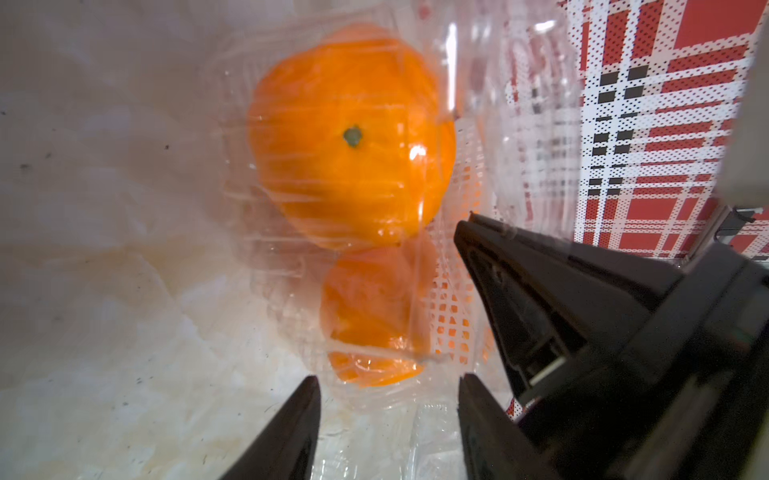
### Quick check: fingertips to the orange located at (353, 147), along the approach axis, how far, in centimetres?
3.8

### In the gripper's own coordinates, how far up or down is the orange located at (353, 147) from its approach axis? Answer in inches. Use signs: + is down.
-2.8

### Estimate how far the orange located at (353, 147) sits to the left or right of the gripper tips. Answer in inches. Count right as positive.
-0.5

